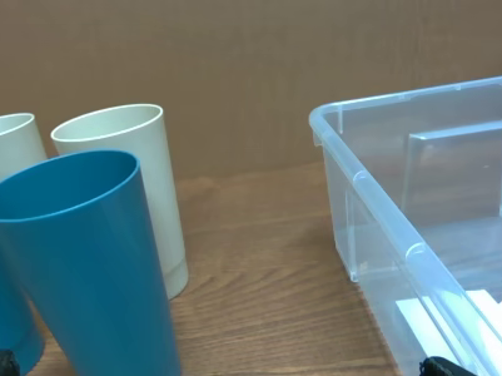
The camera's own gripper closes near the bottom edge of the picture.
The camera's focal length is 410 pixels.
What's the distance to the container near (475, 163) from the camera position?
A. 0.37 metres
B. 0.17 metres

A

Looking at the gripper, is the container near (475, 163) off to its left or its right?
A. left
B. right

B

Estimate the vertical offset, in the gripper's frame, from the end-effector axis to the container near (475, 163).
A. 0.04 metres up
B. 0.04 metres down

B

